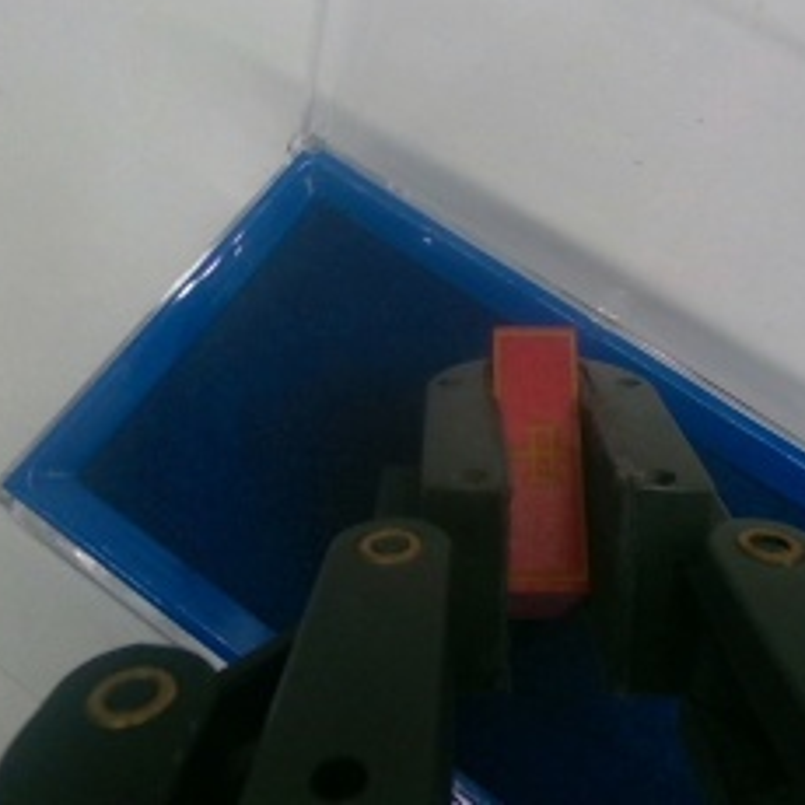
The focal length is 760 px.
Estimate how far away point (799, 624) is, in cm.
6.0
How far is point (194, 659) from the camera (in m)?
0.062
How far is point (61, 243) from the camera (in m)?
0.157
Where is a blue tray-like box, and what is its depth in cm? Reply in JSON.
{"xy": [222, 446], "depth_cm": 12.9}
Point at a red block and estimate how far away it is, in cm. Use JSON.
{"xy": [533, 355], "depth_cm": 10.4}
